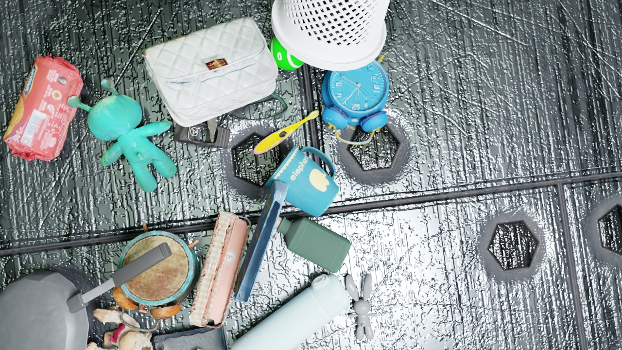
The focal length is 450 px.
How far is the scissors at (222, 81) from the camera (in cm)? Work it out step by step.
Edges: (158, 92), (266, 43)
Actual size parallel to the image plane ≈ 20.2 cm
Size in the image = √((266 − 158)² + (92 − 43)²) = 119 px
Distance from the camera = focal length × actual size / size in the image = 450 × 20.2 / 119 = 76.4 cm
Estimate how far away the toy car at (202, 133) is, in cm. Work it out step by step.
Edges: (174, 129), (229, 138)
Actual size parallel to the image plane ≈ 9.4 cm
Size in the image = √((229 − 174)² + (138 − 129)²) = 56 px
Distance from the camera = focal length × actual size / size in the image = 450 × 9.4 / 56 = 75.5 cm
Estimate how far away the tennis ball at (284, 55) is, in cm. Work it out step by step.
Edges: (273, 37), (302, 64)
Actual size parallel to the image plane ≈ 6.8 cm
Size in the image = √((302 − 273)² + (64 − 37)²) = 40 px
Distance from the camera = focal length × actual size / size in the image = 450 × 6.8 / 40 = 76.5 cm
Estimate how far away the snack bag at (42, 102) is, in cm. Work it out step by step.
Edges: (65, 60), (25, 159)
Actual size parallel to the image plane ≈ 17.3 cm
Size in the image = √((65 − 25)² + (159 − 60)²) = 107 px
Distance from the camera = focal length × actual size / size in the image = 450 × 17.3 / 107 = 72.8 cm
